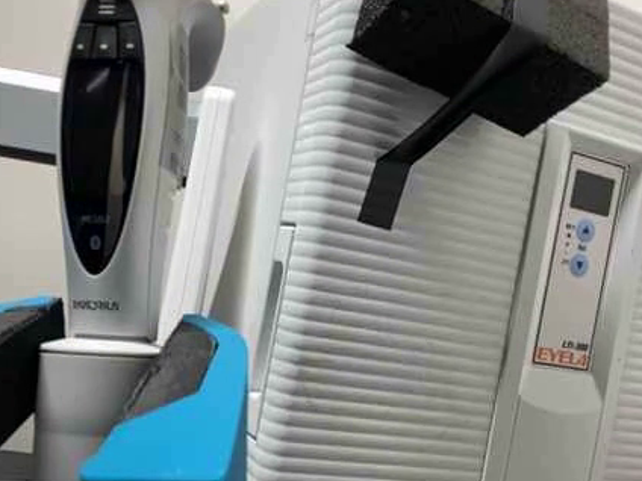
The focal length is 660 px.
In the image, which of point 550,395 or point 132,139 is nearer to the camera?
point 132,139

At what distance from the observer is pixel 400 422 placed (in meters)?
0.334

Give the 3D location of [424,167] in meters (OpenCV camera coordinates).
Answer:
(0.053, -0.037, 0.339)

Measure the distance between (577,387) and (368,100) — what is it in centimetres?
19.9

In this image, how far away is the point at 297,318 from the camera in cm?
32.0

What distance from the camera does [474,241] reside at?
13.77 inches

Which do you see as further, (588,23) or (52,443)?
(588,23)

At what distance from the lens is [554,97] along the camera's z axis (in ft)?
1.001

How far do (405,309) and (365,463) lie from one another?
0.265ft

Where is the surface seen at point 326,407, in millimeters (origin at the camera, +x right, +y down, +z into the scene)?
(3, 83, 323)

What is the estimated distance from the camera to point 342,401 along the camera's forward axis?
0.325 metres

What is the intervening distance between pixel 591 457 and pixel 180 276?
252 millimetres

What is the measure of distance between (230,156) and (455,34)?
21.7 cm

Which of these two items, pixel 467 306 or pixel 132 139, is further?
pixel 467 306

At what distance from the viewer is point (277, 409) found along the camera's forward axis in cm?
31.8

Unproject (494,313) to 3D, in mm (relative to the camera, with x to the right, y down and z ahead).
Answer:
(92, 39, 353)

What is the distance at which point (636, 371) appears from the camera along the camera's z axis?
39.7 cm

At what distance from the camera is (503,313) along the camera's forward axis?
355mm

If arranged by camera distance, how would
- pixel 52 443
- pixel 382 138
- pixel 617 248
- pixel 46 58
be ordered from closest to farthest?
pixel 52 443 → pixel 382 138 → pixel 617 248 → pixel 46 58

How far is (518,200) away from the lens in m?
0.360

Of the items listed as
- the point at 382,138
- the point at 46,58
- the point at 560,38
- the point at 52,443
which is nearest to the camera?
the point at 52,443

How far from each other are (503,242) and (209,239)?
0.525 feet

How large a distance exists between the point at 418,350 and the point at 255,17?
0.269 m
